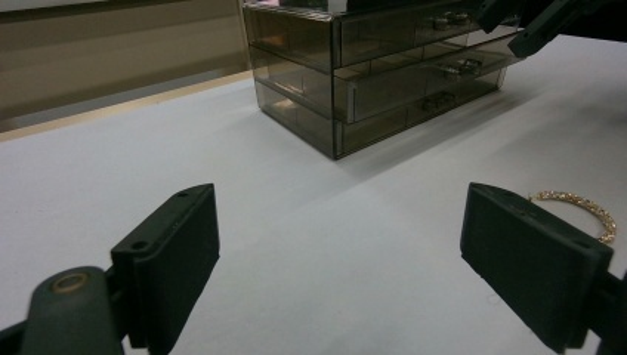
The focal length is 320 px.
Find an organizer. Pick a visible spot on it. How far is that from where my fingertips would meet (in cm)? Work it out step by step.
Where the fingertips would meet: pixel (341, 198), depth ≈ 11.4 cm
Organizer: pixel (367, 65), depth ≈ 23.2 cm
Ahead = object depth − fingertip depth = 23.2 − 11.4 = 11.8 cm
Right of the fingertips ≈ 2.9 cm
Down from the fingertips ≈ -8.8 cm
Total distance = √(ahead² + right² + down²) = √(11.8² + 2.9² + (-8.8)²) = 15.0 cm
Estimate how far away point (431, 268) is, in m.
0.17
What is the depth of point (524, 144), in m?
0.26
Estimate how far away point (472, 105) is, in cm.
33.0
